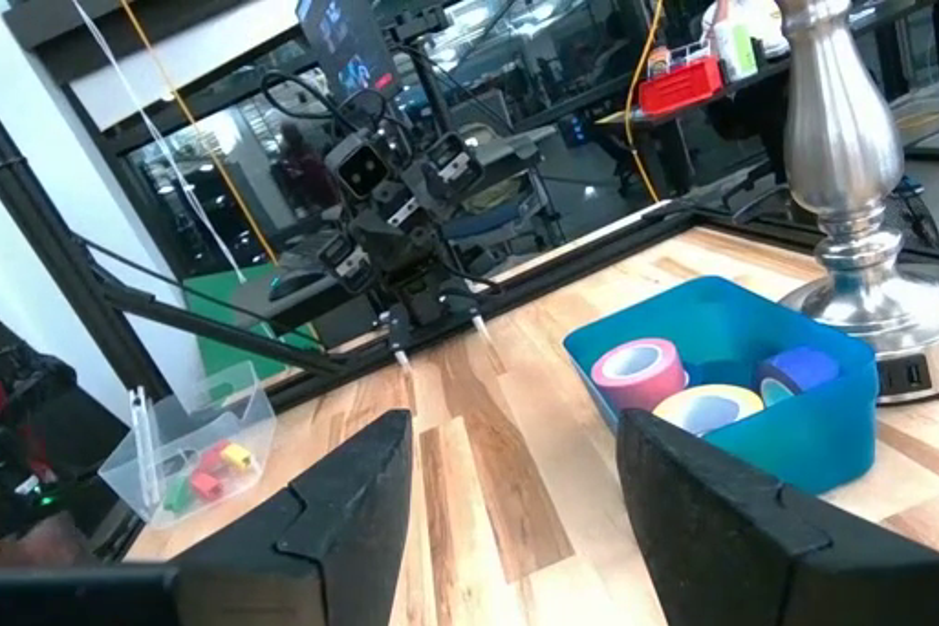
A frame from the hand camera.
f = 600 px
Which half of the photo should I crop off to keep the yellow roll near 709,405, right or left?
left
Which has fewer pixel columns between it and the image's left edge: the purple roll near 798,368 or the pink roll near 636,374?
the pink roll
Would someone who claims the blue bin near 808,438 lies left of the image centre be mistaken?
yes
